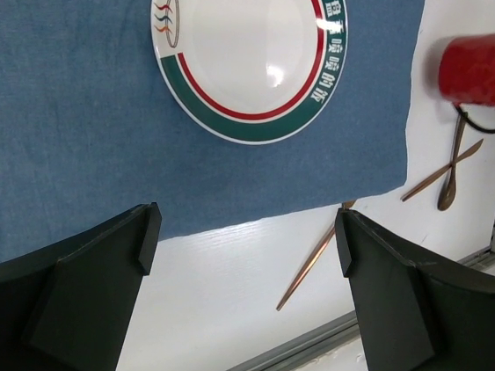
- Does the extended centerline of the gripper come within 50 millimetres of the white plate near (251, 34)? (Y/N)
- Y
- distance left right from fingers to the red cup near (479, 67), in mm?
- About 266 millimetres right.
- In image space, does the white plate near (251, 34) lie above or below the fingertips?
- In the camera image, the white plate near (251, 34) is above the fingertips.
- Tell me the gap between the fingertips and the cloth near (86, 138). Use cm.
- 18.8 centimetres, roughly.
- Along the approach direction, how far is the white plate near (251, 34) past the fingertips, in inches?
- Looks like 8.8 inches.
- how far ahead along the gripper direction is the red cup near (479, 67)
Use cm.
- 27.9 centimetres more.
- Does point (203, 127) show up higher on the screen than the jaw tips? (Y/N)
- Y.
